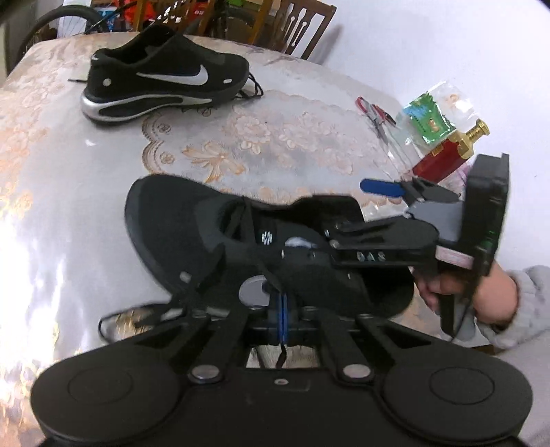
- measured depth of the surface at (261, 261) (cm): 19.1
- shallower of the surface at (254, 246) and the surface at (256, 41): surface at (254, 246)
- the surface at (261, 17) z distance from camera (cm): 85.1
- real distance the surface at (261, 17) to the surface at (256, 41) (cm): 13.4
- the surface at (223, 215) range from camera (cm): 20.4
